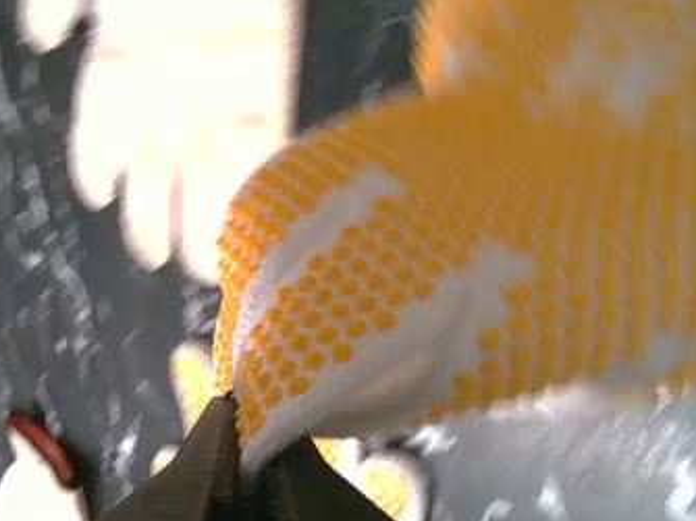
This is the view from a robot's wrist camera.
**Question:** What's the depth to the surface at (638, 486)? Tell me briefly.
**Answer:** Close to 22.2 cm.

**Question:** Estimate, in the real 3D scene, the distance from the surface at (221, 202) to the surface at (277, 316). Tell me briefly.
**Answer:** Approximately 17.3 cm.

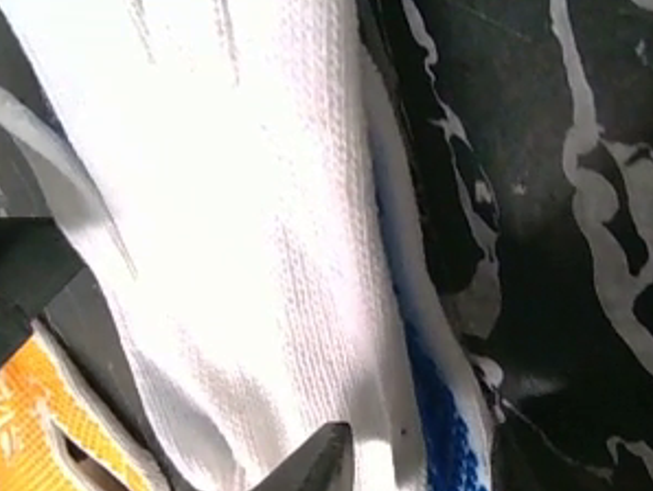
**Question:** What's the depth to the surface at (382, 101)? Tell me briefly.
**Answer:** Close to 12.6 cm.

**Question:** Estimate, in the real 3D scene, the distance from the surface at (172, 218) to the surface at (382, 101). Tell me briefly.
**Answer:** Approximately 6.6 cm.

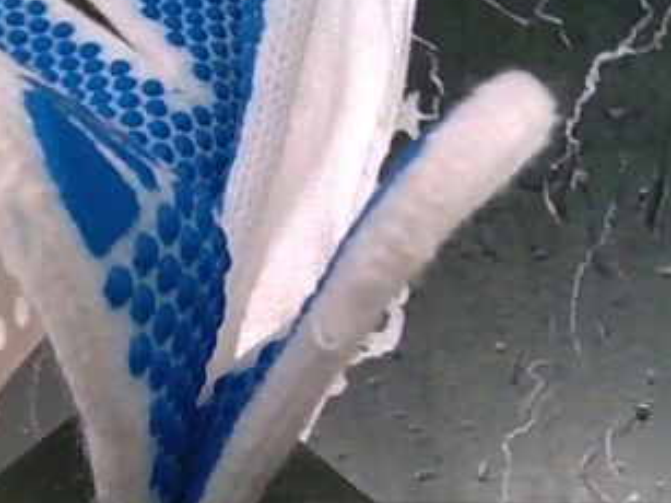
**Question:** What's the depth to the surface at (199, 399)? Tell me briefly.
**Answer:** Close to 9.3 cm.

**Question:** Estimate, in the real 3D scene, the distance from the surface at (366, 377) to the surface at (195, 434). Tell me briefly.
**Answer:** Approximately 15.5 cm.

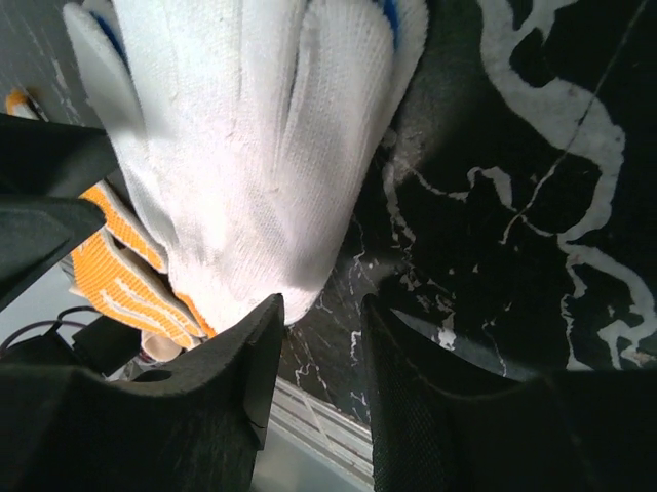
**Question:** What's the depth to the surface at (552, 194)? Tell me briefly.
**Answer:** Close to 8.8 cm.

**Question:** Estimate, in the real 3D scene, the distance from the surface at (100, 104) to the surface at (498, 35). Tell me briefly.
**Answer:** Approximately 16.6 cm.

